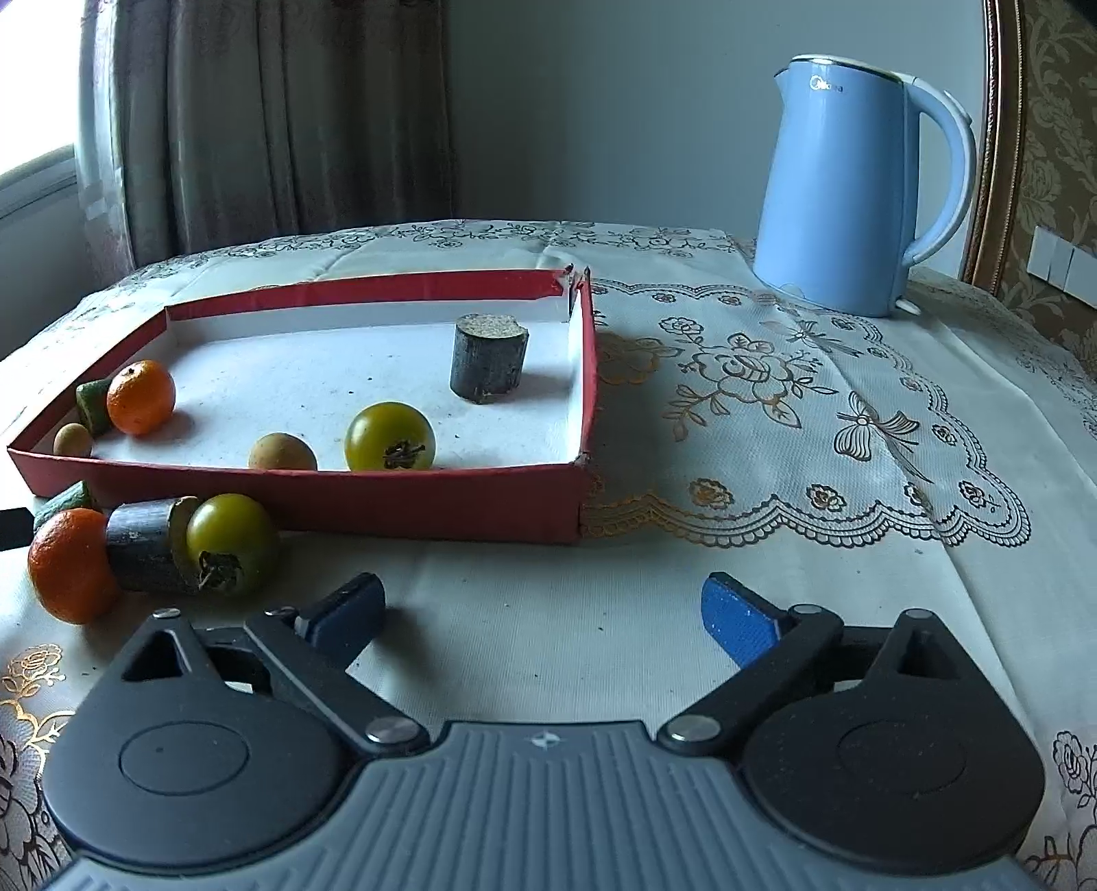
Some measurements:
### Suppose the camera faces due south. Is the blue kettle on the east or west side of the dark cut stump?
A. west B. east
A

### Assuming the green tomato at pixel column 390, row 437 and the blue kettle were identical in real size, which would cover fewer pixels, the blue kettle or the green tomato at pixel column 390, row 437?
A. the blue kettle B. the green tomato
A

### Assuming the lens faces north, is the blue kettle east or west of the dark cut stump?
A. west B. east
B

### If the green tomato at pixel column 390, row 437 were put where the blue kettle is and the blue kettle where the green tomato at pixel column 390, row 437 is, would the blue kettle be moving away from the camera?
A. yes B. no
B

